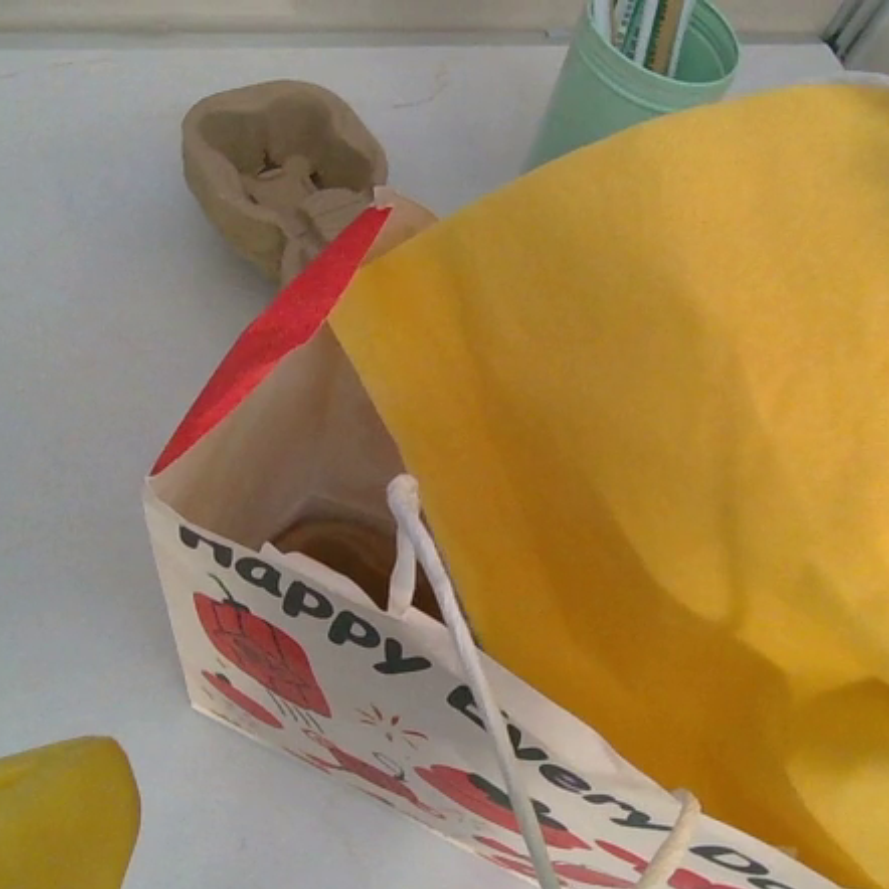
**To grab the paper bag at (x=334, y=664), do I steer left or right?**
left

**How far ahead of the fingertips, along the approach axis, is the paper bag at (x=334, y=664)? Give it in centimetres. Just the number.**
9.8

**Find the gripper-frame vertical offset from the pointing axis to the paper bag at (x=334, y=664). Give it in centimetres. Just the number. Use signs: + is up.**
-6.3

